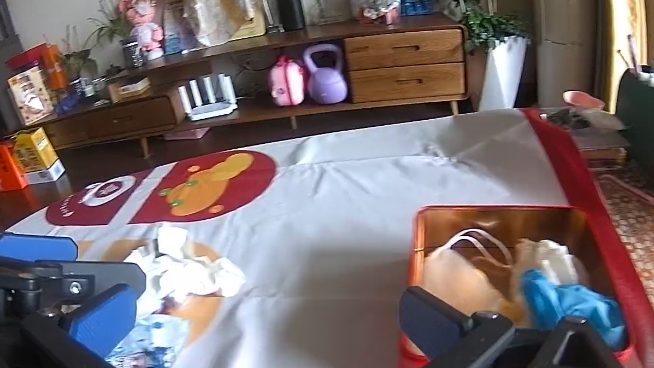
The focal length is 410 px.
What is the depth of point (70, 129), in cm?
213.3
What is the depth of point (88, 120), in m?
2.072
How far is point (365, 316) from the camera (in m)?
0.366
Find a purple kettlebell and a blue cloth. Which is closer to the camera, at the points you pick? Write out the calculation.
Purple kettlebell: at (328, 88), depth ~ 174.6 cm
Blue cloth: at (549, 301), depth ~ 22.8 cm
Depths: 22.8 < 174.6
Answer: blue cloth
